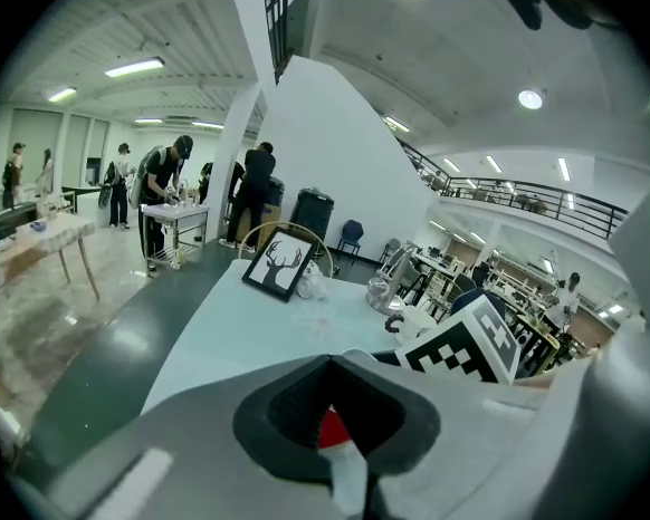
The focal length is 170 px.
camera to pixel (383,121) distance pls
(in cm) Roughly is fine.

Approximately 273 centimeters

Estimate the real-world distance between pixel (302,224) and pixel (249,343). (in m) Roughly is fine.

Approximately 2.37 meters

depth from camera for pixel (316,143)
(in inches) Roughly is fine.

Approximately 107 inches

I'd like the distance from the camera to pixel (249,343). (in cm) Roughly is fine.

Approximately 28 centimeters

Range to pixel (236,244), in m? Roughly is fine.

Approximately 2.27 meters

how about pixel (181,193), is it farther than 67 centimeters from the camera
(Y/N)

Y

